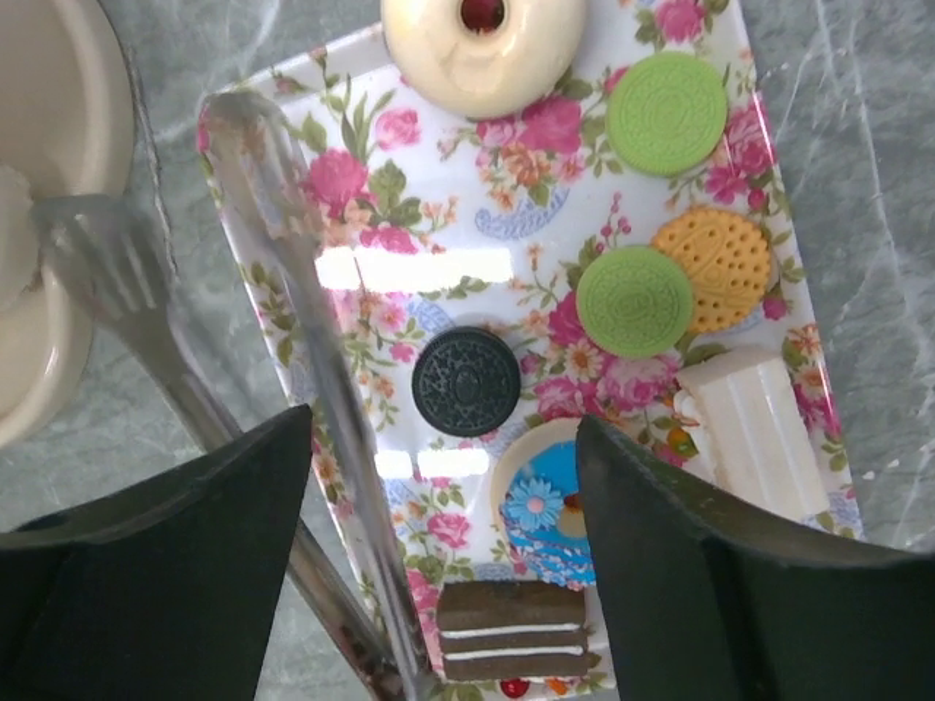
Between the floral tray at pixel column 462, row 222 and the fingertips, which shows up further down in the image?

the fingertips

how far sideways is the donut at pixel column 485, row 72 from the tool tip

1.1 cm to the right

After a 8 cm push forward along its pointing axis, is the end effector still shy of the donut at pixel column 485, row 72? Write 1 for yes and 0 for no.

1

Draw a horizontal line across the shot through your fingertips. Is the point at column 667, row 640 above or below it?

below

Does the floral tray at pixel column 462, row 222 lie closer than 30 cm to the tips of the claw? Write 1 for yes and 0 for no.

1

